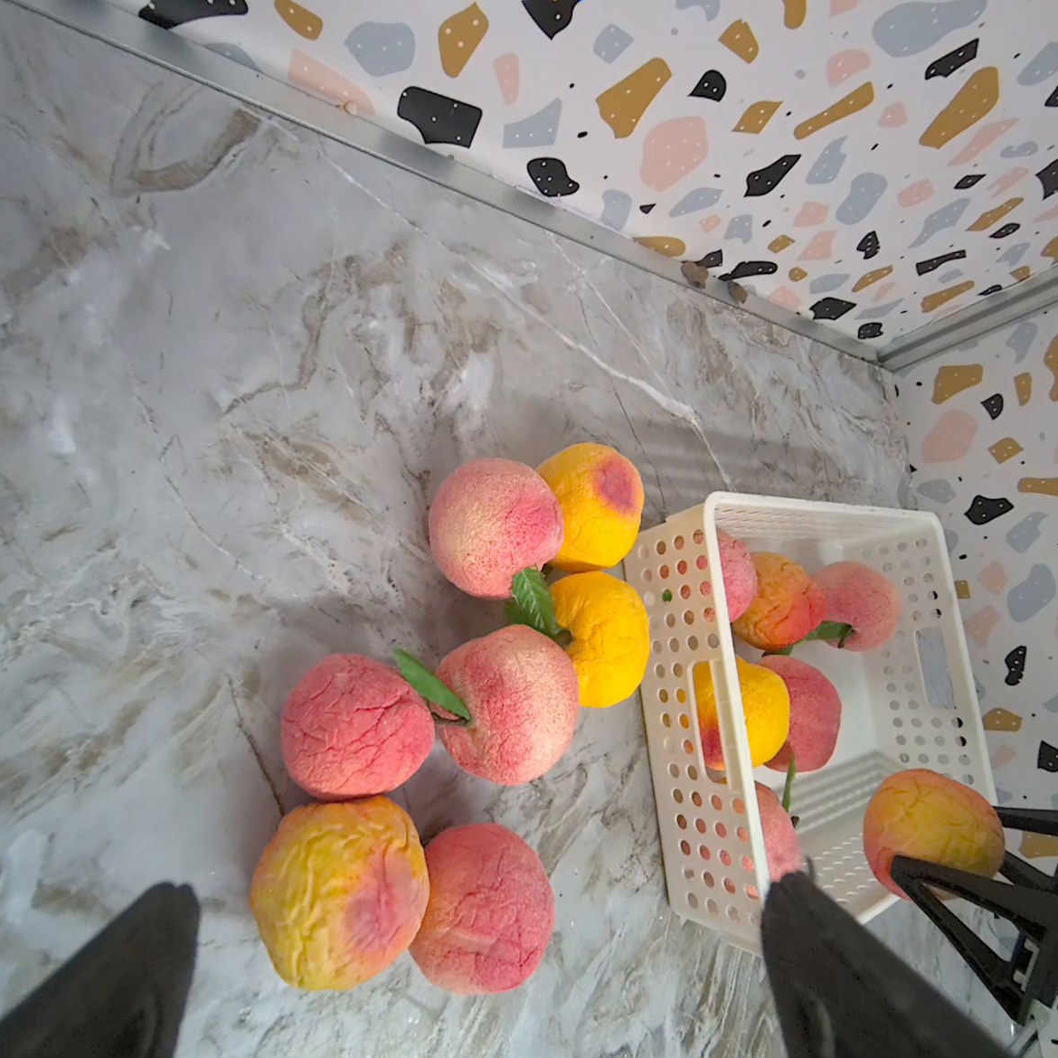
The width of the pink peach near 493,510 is 6.7 cm.
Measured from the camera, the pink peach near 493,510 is 29.7 cm away.
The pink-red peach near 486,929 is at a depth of 25.9 cm.
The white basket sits 57.6 cm from the camera.
